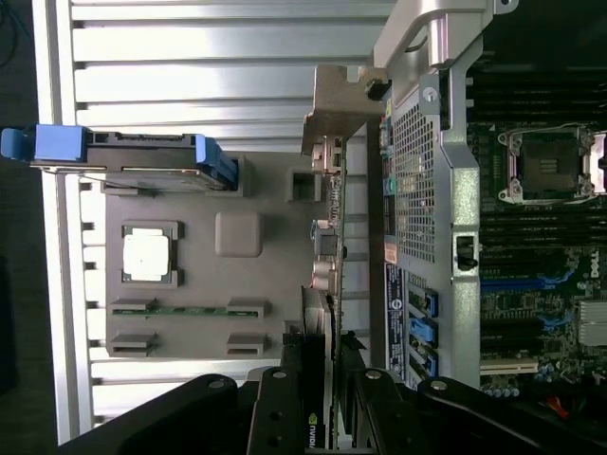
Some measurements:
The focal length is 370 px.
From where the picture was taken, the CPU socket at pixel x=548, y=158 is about 0.36 m away.
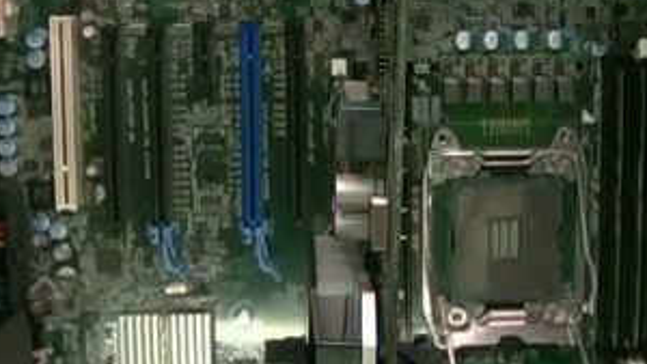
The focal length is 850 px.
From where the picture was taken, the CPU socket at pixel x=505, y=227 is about 0.39 m away.
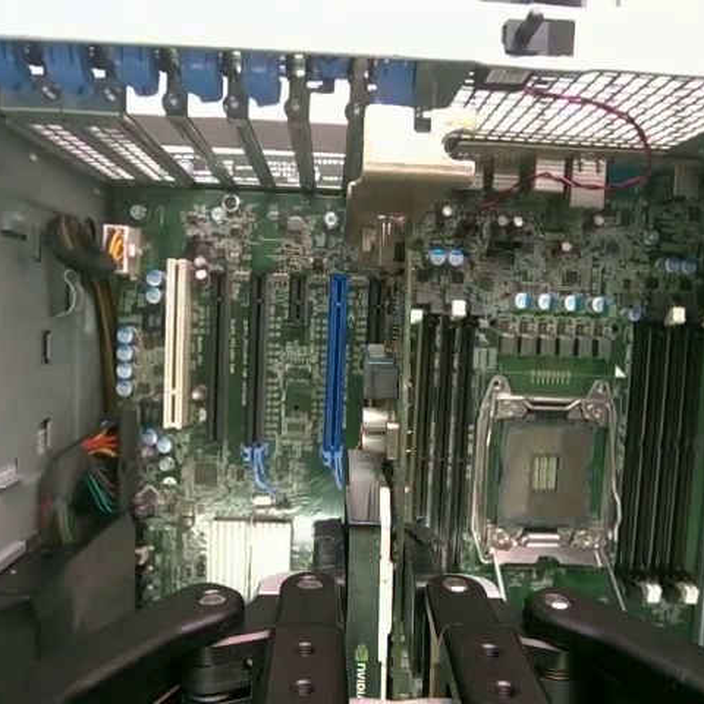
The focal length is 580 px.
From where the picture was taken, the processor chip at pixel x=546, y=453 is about 0.31 m away.
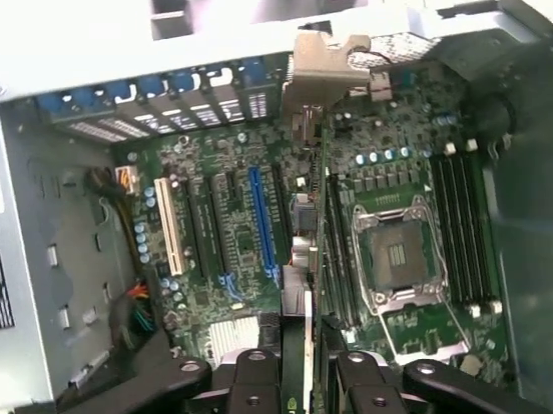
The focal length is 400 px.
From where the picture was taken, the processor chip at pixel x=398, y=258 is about 0.36 m away.
